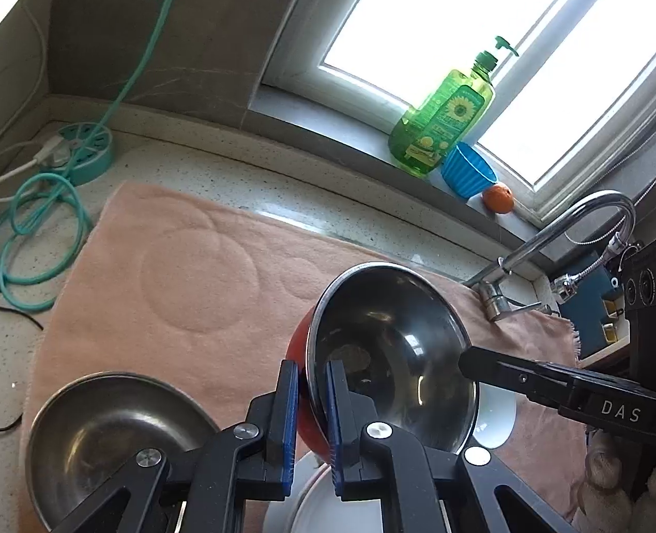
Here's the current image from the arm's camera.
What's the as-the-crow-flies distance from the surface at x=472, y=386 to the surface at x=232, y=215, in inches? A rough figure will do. roughly 12 in
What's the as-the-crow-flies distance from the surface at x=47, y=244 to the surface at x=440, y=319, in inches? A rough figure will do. roughly 16 in
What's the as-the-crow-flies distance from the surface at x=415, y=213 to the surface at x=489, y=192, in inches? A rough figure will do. roughly 7 in
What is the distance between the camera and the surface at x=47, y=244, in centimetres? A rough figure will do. roughly 26 cm
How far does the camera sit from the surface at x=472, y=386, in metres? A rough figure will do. roughly 0.16 m
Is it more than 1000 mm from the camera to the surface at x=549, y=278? no
